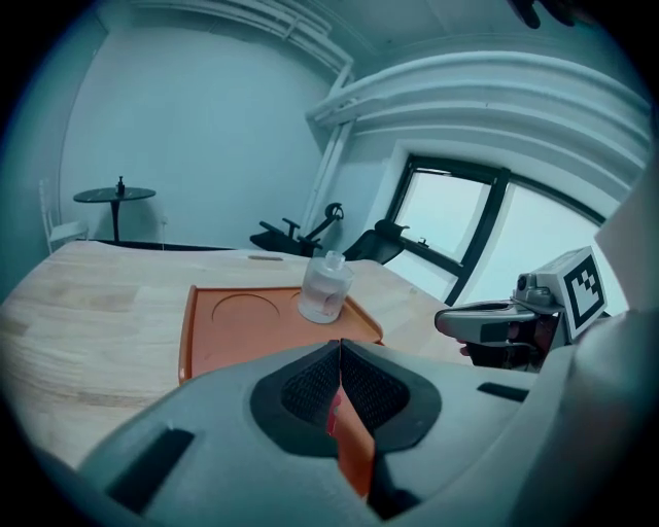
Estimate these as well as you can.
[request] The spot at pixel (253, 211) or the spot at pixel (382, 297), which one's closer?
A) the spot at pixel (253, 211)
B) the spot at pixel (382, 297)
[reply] B)
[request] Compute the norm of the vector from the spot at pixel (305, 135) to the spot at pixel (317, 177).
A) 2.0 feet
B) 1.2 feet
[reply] A)
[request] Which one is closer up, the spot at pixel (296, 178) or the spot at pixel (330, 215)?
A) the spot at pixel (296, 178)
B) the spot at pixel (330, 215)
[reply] B)
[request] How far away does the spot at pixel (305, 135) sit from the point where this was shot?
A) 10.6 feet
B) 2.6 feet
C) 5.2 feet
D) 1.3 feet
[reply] C)
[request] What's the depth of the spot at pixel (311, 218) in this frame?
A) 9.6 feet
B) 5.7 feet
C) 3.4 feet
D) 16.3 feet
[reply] B)
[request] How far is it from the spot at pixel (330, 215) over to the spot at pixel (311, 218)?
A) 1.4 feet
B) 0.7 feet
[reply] A)
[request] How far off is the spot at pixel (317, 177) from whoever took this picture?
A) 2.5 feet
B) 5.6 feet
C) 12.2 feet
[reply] B)
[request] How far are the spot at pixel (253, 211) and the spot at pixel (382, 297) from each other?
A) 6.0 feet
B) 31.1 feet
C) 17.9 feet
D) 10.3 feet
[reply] A)
